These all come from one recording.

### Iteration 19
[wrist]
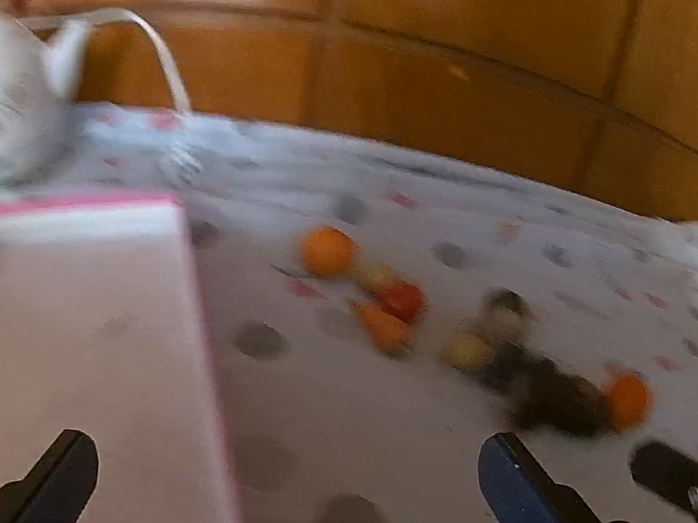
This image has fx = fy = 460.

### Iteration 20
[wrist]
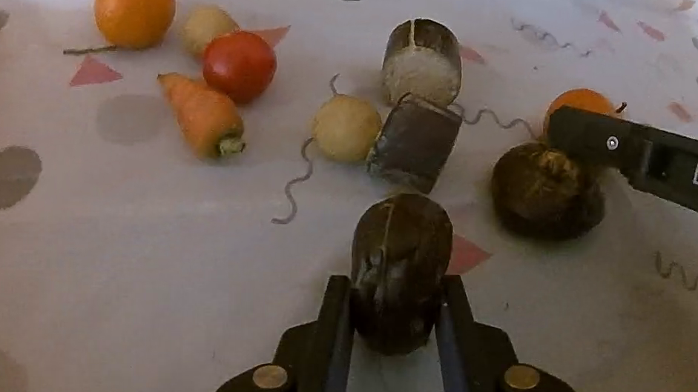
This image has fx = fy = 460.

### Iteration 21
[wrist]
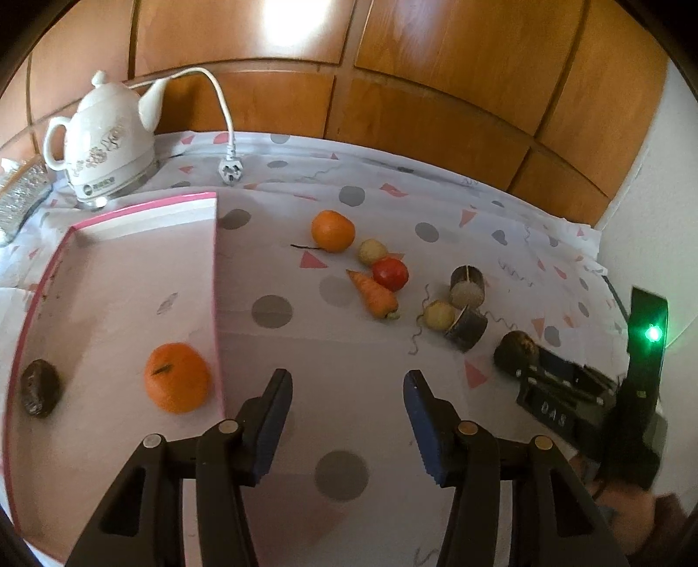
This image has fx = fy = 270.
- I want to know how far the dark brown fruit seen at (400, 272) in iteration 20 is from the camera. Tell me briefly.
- Somewhere near 0.101 meters.
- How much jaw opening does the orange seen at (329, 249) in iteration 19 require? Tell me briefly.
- Something like 0.040 meters.
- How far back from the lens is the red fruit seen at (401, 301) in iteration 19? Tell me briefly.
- 0.295 meters, roughly.
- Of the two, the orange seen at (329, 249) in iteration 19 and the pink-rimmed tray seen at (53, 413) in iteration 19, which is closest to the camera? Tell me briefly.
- Should be the pink-rimmed tray.
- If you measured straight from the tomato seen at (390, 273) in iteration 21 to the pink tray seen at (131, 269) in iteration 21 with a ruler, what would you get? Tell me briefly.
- ~0.228 meters
